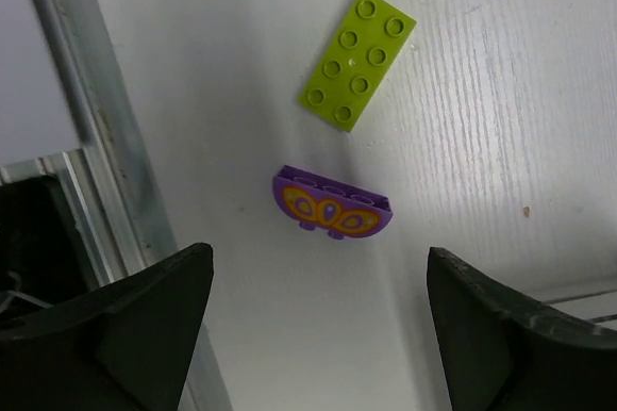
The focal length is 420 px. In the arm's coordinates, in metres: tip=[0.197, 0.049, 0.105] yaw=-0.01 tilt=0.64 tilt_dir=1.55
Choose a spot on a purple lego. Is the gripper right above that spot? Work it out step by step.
Purple lego: at (321, 202)
Going straight down, the gripper lands at: (319, 184)
Error right in the picture ≈ 0.001 m
Error up in the picture ≈ -0.008 m
Picture right, in the arm's axes = (cos(yaw), sin(yaw)) = (cos(-0.01), sin(-0.01)) = (1.000, -0.010)
Picture up, in the arm's axes = (-sin(yaw), cos(yaw)) = (0.010, 1.000)
Move = error right * picture right + error up * picture up = 0.001 * (1.000, -0.010) + (-0.008) * (0.010, 1.000) = (0.001, -0.008) m
Goal = tip + move = (0.197, 0.049) + (0.001, -0.008) = (0.198, 0.041) m
Distance to move = sqrt(0.001^2 + (-0.008)^2) = 0.008 m
Lined up (within 0.02 m)? 0.008 < 0.02, so yes
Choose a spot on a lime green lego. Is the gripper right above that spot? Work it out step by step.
Lime green lego: at (373, 32)
Going straight down, the gripper lands at: (319, 184)
Error right in the picture ≈ 0.026 m
Error up in the picture ≈ 0.076 m
Picture right, in the arm's axes = (cos(yaw), sin(yaw)) = (cos(-0.01), sin(-0.01)) = (1.000, -0.010)
Picture up, in the arm's axes = (-sin(yaw), cos(yaw)) = (0.010, 1.000)
Move = error right * picture right + error up * picture up = 0.026 * (1.000, -0.010) + 0.076 * (0.010, 1.000) = (0.027, 0.076) m
Goal = tip + move = (0.197, 0.049) + (0.027, 0.076) = (0.224, 0.125) m
Distance to move = sqrt(0.027^2 + 0.076^2) = 0.081 m
Lined up (within 0.02 m)? 0.081 >= 0.02, so no
